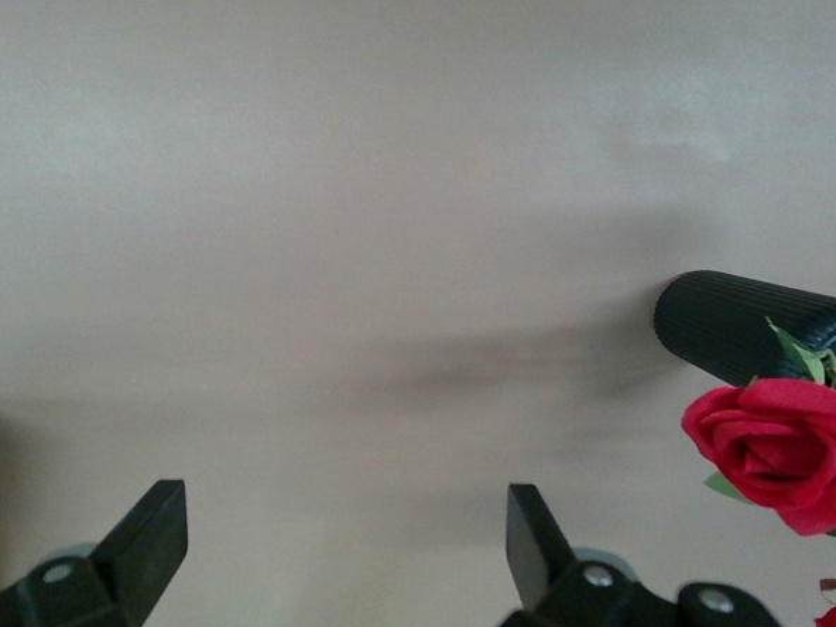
Right or left: which way to slide the gripper toward the red rose at (764, 441)?
A) left B) right
Answer: B
How much distance separates the camera from the red rose at (764, 441)?
A) 0.431 m B) 0.231 m
Answer: B
